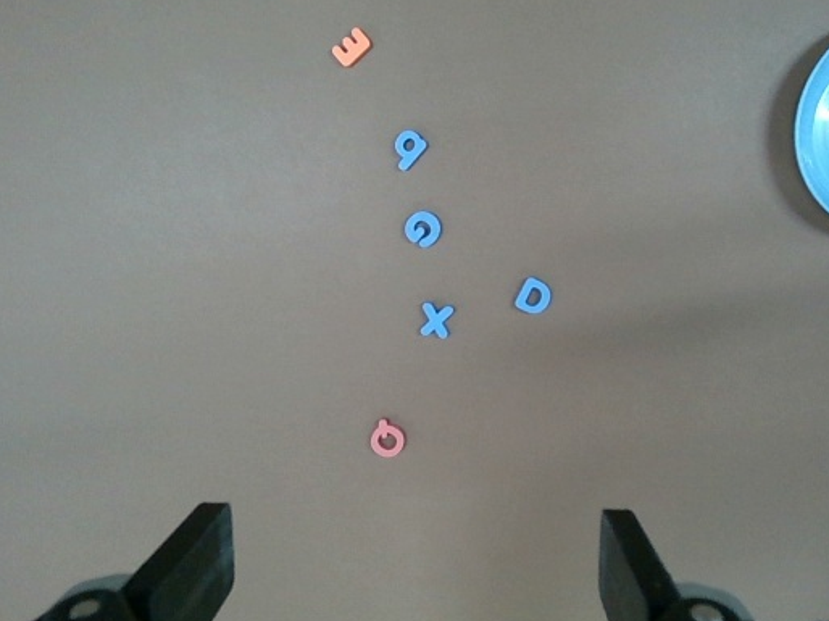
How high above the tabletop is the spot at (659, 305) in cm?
0.0 cm
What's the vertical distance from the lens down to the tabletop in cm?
59.2 cm
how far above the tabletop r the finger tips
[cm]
44.0 cm
